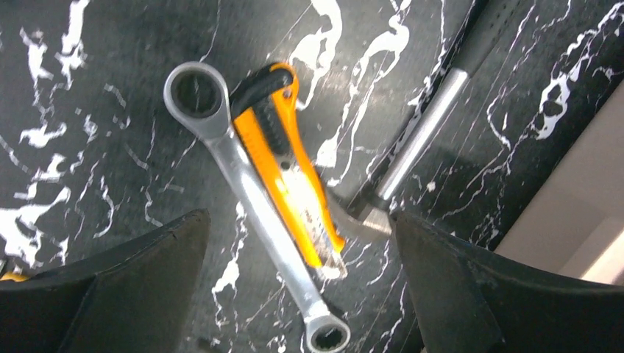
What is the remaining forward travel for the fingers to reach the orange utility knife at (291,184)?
3.5 cm

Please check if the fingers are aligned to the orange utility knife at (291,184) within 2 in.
Yes

